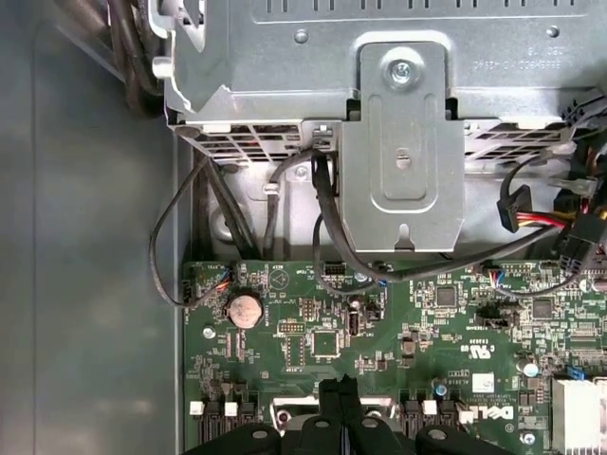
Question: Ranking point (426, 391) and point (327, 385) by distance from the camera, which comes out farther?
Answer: point (426, 391)

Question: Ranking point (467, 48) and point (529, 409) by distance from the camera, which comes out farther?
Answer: point (529, 409)

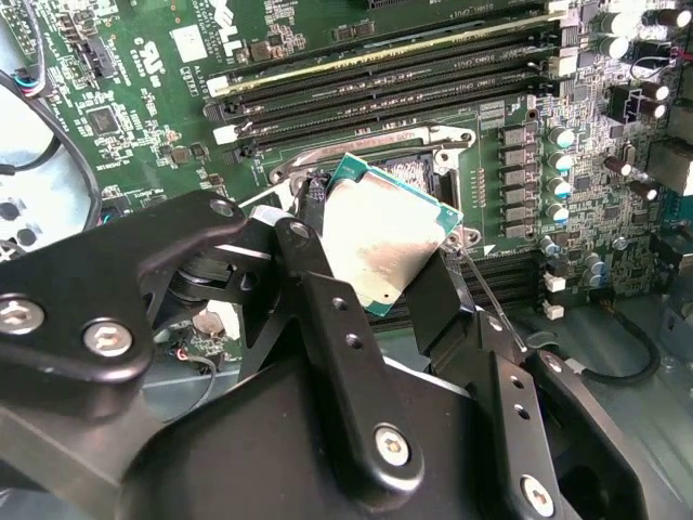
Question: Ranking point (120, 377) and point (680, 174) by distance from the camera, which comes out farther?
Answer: point (680, 174)

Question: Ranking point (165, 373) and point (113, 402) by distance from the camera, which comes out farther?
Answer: point (165, 373)

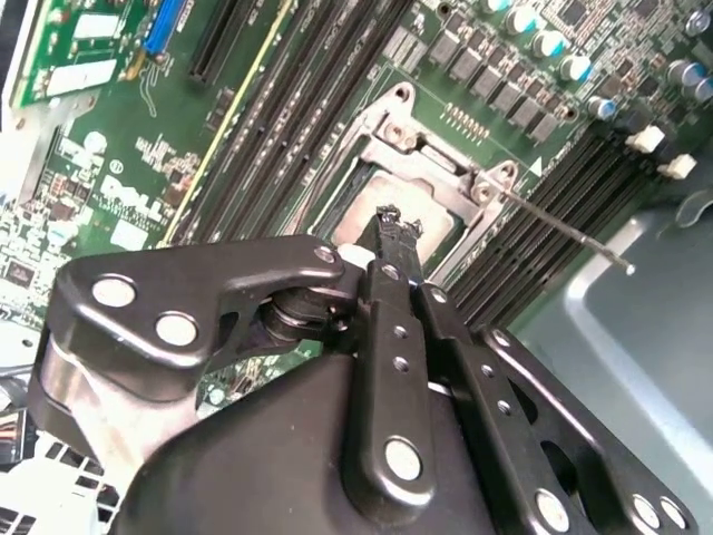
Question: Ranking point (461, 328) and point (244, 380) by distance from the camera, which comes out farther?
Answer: point (244, 380)

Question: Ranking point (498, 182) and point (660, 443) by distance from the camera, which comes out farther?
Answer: point (498, 182)

